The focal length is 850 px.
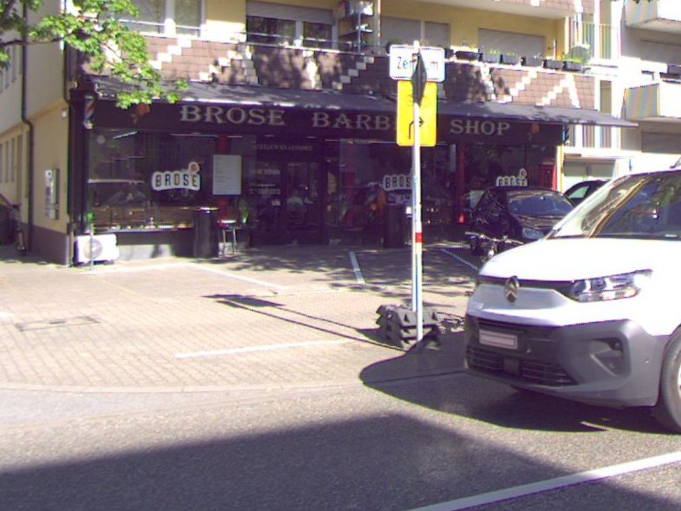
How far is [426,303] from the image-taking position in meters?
11.3

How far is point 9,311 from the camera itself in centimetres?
1085

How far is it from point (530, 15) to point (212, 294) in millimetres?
14523

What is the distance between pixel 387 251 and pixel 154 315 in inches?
334

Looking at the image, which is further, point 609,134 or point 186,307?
point 609,134

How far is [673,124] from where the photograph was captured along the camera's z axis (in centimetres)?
2572

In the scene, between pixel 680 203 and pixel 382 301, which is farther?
pixel 382 301

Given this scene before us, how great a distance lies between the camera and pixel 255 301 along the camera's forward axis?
11.5 meters

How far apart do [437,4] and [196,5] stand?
639 centimetres

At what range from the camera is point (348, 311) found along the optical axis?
10.7 meters

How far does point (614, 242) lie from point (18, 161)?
23.7 metres

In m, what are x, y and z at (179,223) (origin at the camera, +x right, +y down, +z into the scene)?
(-3.58, -0.73, 19.46)

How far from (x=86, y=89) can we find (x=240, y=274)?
544cm

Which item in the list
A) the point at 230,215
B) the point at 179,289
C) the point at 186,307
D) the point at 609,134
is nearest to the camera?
the point at 186,307

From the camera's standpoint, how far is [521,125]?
73.6 feet

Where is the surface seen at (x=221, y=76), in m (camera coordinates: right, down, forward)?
(-2.45, -3.58, 17.61)

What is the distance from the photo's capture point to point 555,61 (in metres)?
21.4

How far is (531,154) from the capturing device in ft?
79.1

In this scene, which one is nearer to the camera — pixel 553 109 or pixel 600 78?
pixel 553 109

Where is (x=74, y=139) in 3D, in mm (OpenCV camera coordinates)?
(-5496, -2346, 18002)

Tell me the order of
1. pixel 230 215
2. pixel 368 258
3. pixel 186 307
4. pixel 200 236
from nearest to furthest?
pixel 186 307 < pixel 368 258 < pixel 200 236 < pixel 230 215

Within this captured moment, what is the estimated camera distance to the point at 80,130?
17.8 m

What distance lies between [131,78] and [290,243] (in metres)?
6.47
